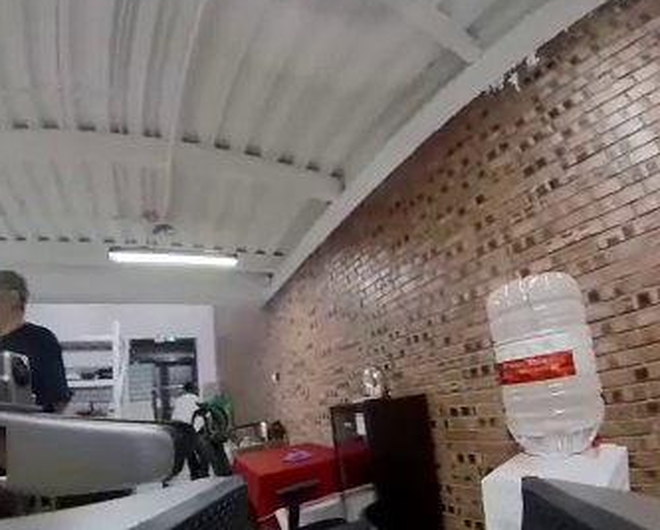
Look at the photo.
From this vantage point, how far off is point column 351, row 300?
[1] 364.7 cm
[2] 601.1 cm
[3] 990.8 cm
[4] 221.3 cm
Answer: 4
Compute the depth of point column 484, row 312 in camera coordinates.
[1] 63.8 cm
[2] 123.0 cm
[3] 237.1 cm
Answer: 2
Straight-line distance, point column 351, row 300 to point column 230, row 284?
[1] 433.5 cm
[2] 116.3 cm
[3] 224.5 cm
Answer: 3
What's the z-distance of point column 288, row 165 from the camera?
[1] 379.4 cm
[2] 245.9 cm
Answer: 2
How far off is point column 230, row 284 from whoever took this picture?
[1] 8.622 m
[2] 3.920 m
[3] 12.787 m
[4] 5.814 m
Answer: 2
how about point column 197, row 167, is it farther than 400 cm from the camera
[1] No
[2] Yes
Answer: 1
